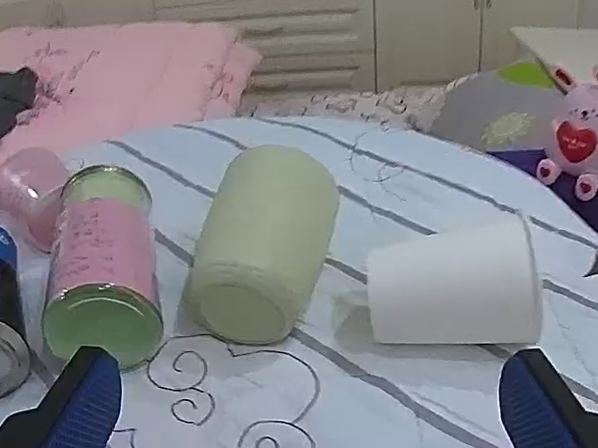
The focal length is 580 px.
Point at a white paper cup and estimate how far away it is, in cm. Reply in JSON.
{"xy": [456, 288], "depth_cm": 27.5}
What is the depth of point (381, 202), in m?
0.432
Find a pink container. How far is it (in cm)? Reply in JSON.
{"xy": [27, 182], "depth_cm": 38.6}
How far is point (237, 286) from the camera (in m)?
0.294
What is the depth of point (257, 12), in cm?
197.4
